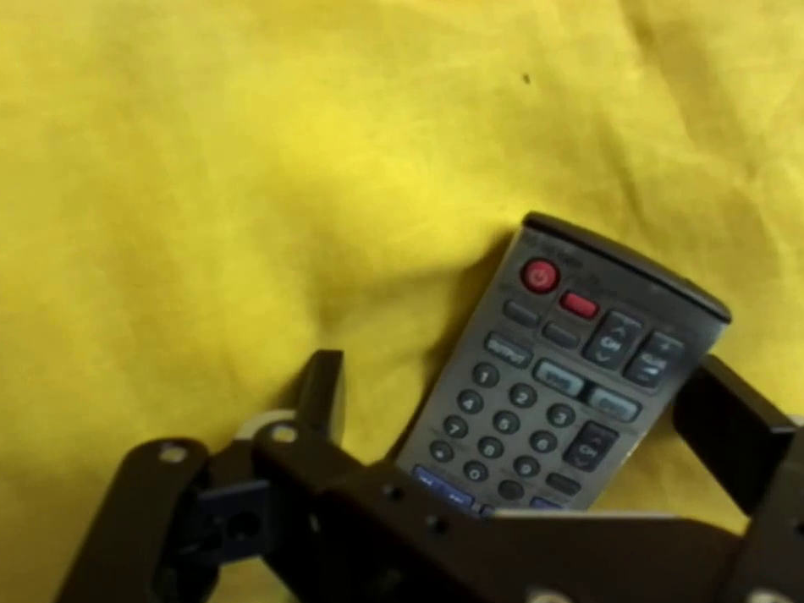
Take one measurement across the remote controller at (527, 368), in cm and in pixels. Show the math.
Actual size: about 5.1 cm
Opposite edges: (463, 333), (646, 433)
Size in the image = sqrt((646 - 463)^2 + (433 - 333)^2) = 209 px
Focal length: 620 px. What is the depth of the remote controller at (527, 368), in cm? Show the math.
Distance = focal length * actual size / size in the image = 620 * 5.1 / 209 = 15.1 cm
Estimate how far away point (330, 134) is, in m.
0.136
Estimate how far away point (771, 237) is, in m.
0.160
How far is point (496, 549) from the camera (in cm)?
7.7
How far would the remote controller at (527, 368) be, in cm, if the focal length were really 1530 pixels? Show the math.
Distance = focal length * actual size / size in the image = 1530 * 5.1 / 209 = 37.3 cm
